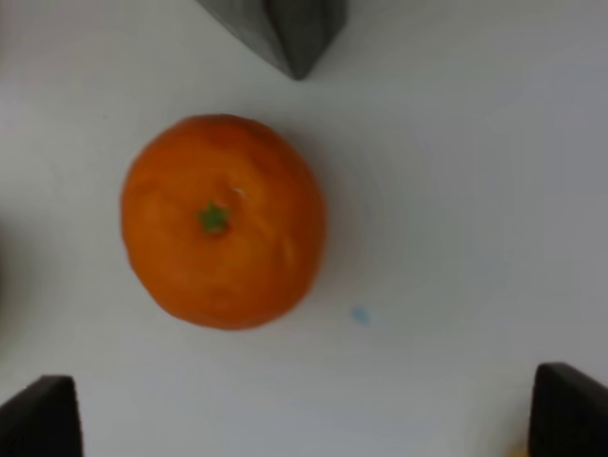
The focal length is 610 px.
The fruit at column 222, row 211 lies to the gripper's left.
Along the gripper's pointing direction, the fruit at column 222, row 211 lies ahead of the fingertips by 0.086 m.
